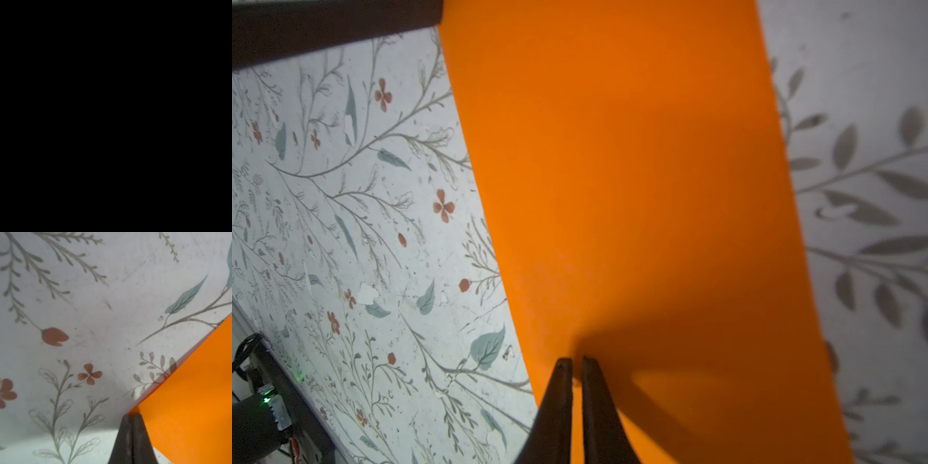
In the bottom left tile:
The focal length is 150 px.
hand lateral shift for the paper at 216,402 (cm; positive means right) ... 6.1
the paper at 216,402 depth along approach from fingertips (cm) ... 1.4
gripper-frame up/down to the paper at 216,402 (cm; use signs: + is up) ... 0.1
